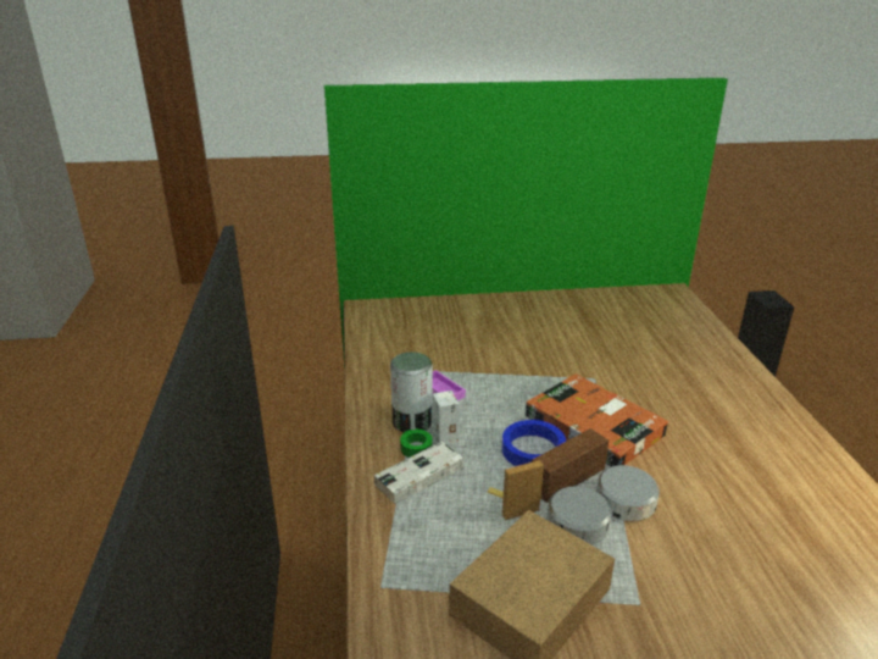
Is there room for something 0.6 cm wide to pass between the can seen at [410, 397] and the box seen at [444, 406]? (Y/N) Y.
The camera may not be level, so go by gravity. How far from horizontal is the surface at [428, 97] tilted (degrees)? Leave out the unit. 90
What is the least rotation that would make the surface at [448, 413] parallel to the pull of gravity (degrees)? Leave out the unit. 0
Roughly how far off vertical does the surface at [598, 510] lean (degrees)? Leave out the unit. 90
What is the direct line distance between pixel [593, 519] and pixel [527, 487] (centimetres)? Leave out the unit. 9.6
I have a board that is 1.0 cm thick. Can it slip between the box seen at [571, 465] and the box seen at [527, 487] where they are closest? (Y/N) Y.
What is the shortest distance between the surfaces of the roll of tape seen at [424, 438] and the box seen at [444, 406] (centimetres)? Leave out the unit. 1.1
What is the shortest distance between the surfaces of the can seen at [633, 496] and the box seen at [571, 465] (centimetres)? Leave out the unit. 2.3
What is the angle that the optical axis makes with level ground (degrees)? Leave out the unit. 29
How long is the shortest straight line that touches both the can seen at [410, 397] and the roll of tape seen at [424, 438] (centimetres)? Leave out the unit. 0.7
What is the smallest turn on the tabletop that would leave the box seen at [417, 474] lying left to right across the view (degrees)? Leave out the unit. 38
